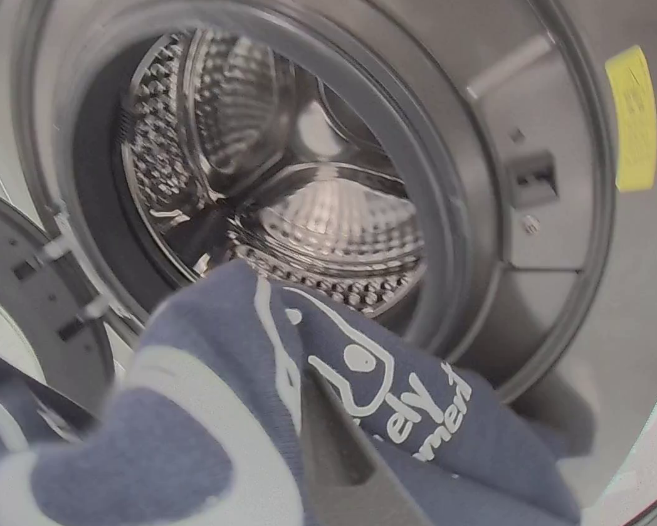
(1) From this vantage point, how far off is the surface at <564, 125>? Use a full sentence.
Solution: Relative to the camera, the surface at <564, 125> sits at a depth of 0.110 metres.
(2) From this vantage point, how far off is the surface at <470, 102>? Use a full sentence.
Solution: Relative to the camera, the surface at <470, 102> sits at a depth of 0.118 metres.
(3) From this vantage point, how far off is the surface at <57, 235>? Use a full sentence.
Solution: Relative to the camera, the surface at <57, 235> sits at a depth of 0.276 metres.
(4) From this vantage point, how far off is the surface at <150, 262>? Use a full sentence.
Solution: Relative to the camera, the surface at <150, 262> sits at a depth of 0.325 metres.
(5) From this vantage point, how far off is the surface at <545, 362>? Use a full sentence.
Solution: Relative to the camera, the surface at <545, 362> sits at a depth of 0.183 metres.
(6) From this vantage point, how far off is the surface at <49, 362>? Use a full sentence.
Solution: Relative to the camera, the surface at <49, 362> sits at a depth of 0.263 metres.
